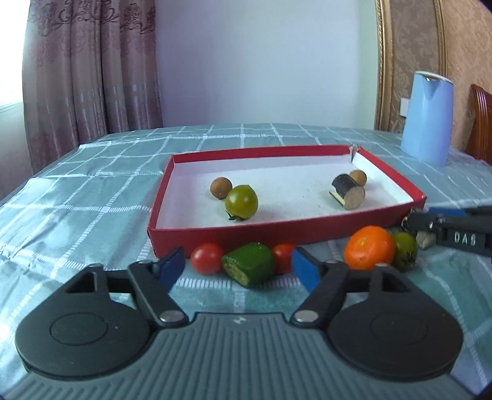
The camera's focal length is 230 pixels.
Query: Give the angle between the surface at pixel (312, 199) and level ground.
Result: 1°
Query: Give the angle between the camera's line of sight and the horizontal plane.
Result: 30°
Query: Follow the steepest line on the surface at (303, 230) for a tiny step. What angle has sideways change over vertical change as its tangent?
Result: 2°
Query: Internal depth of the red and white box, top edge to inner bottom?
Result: 0.031 meters
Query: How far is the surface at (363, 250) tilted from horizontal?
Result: 50°
